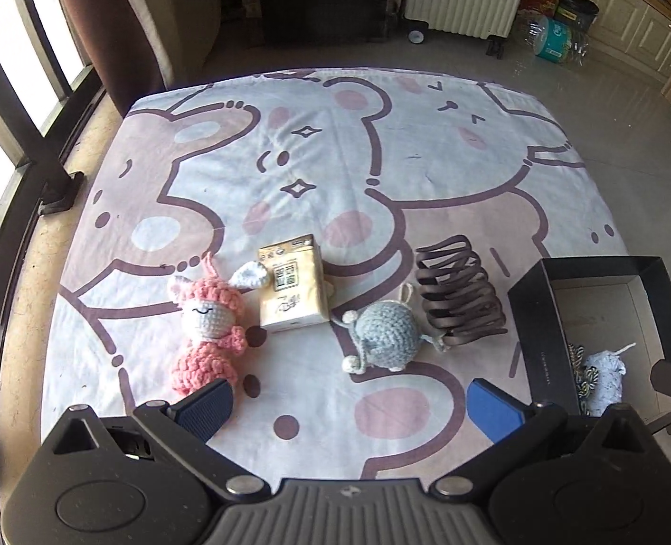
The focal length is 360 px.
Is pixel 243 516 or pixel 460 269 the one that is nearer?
pixel 243 516

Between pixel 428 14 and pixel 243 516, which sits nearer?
pixel 243 516

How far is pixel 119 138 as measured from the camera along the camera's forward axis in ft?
1.492

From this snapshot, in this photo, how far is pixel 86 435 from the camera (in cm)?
7.1

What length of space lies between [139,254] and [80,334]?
0.368 feet

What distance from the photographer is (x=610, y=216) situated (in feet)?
1.303

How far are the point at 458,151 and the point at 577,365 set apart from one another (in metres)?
0.298

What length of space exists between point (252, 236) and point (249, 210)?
38mm

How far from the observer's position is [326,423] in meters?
0.269

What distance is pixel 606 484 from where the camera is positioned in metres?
0.045

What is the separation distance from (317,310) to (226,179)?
0.700ft

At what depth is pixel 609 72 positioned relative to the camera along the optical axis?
1.059 m

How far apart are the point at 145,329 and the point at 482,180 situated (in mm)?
412

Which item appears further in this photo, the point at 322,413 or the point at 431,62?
the point at 431,62

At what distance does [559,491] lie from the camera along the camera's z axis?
48 millimetres

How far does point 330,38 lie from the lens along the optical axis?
2.844 feet

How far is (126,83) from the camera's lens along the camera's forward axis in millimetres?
465

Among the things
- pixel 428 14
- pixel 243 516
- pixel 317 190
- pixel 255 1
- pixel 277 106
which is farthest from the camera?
pixel 428 14

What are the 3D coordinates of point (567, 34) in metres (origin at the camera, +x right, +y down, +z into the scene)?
(0.812, -0.881, 0.848)

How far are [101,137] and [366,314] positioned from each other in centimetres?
63.6

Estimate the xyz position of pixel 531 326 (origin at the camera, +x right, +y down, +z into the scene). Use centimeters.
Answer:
(17.7, 4.6, 28.3)

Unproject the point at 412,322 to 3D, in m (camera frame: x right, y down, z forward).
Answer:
(0.058, 0.037, 0.260)

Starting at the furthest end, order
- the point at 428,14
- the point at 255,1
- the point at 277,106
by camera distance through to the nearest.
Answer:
the point at 428,14, the point at 255,1, the point at 277,106
